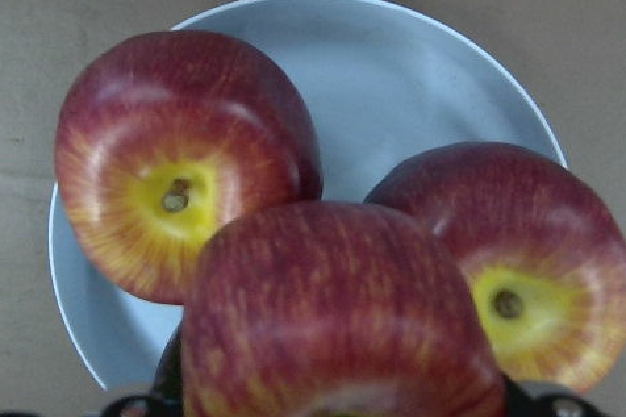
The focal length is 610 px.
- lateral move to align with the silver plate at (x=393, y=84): right 3.0 cm
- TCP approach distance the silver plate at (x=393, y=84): 5.7 cm
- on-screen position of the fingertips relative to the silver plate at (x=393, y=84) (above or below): below
